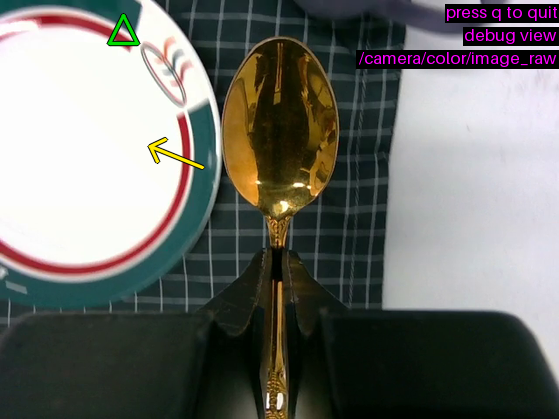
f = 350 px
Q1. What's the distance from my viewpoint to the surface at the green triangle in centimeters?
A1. 19.8

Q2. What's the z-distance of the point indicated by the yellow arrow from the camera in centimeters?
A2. 21.2

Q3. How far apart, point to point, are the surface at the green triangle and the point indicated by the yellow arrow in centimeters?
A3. 6.9

